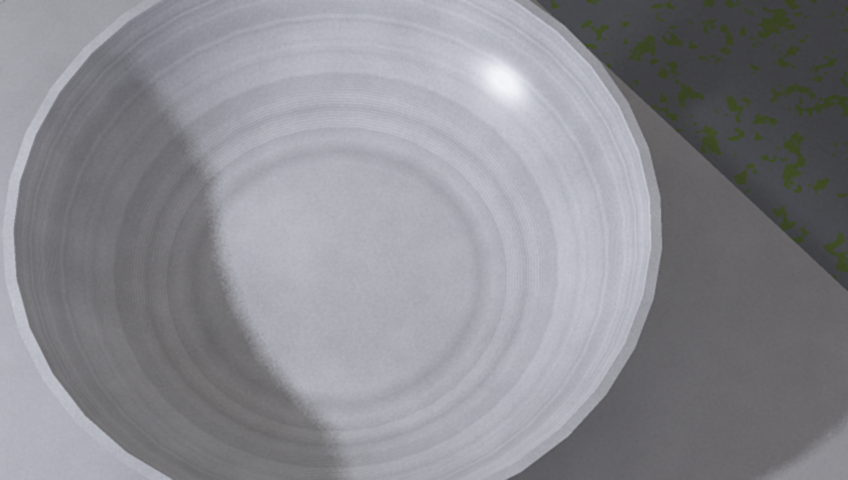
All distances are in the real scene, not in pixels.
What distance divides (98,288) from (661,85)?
28.03 inches

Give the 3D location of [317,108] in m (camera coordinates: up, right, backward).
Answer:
(0.040, -0.033, -0.617)

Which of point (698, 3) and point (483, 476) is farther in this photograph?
point (698, 3)

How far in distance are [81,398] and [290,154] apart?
0.367 feet

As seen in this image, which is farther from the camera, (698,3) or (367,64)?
(698,3)

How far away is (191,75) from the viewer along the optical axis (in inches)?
23.90

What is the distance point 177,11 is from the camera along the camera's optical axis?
599 mm

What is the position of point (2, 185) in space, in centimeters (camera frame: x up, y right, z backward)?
(1.7, -12.8, -61.2)

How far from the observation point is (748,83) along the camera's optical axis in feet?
4.072

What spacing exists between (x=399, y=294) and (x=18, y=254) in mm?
111

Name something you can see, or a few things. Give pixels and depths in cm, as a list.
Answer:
- bowl (332, 238): 60.0 cm

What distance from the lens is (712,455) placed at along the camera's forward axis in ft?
1.881

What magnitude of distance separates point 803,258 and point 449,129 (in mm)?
113

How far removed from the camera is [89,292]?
57.5 cm

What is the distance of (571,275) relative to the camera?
582 millimetres

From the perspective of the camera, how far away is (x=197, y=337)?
0.584 metres

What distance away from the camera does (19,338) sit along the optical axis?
0.588 metres

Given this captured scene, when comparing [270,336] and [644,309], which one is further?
[270,336]
